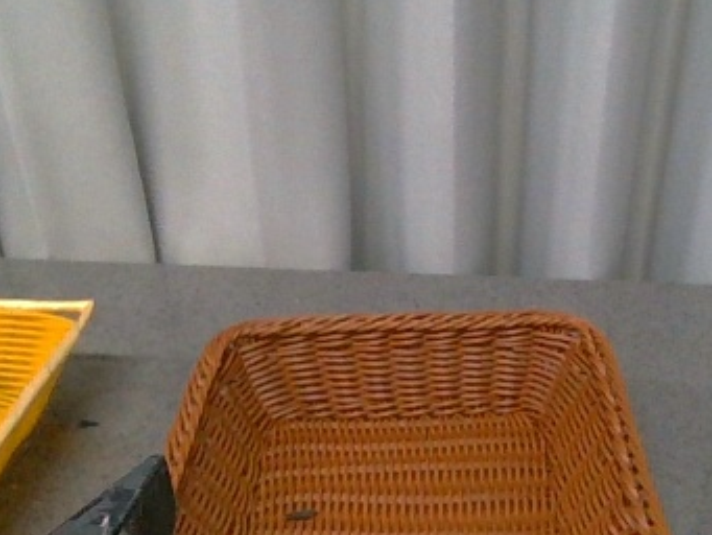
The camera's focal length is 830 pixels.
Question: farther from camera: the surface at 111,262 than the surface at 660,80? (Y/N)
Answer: Y

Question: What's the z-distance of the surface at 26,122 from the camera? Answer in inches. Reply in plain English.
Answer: The surface at 26,122 sits about 27.2 inches away.

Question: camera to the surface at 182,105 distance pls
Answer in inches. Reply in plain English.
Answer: It's about 27.0 inches away.

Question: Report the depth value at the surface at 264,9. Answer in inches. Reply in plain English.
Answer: The camera is 24.4 inches from the surface at 264,9.

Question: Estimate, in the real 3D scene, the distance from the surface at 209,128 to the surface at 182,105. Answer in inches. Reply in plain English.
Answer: About 1.1 inches, straight-line.

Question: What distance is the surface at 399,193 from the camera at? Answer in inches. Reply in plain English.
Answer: 28.0 inches, roughly.

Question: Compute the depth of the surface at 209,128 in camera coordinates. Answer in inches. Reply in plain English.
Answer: Depth: 27.1 inches.

